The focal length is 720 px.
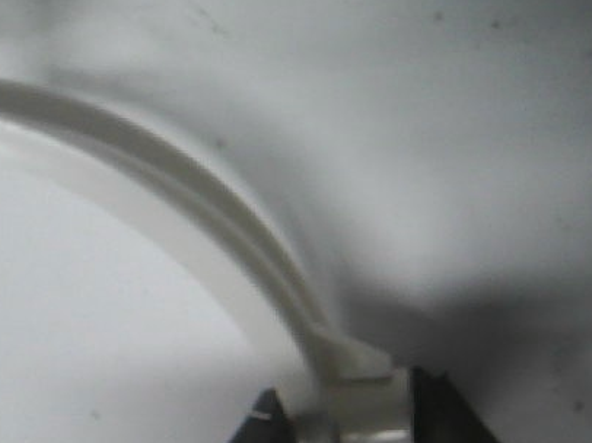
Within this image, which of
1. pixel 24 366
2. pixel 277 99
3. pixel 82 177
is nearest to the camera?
pixel 82 177

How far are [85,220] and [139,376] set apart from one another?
0.032m

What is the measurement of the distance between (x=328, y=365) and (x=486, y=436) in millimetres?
27

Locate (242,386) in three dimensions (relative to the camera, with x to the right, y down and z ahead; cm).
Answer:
(-1.0, 3.1, 13.5)

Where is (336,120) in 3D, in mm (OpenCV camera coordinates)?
(7, -17, 120)

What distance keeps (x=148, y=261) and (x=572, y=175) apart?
76 millimetres

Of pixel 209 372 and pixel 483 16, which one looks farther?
pixel 209 372

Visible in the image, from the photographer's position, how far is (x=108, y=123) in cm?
11.5

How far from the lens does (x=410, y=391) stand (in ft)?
0.353

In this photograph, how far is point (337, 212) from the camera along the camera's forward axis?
0.122 meters

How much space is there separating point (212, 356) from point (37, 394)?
40 mm

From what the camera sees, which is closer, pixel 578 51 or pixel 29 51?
pixel 578 51

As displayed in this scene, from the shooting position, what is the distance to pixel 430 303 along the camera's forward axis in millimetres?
121

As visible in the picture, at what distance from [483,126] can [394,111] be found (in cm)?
1.4

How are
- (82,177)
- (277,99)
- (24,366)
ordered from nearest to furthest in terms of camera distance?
1. (82,177)
2. (277,99)
3. (24,366)

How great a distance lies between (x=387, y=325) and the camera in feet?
0.406

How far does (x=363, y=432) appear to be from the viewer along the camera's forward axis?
0.106m

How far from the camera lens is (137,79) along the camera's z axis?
0.128 metres

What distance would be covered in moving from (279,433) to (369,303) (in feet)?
0.115

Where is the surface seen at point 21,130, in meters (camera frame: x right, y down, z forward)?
(-0.036, -0.012, 0.098)

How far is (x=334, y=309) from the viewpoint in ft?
0.414

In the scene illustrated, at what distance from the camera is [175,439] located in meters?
0.141

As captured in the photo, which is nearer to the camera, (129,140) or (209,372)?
(129,140)
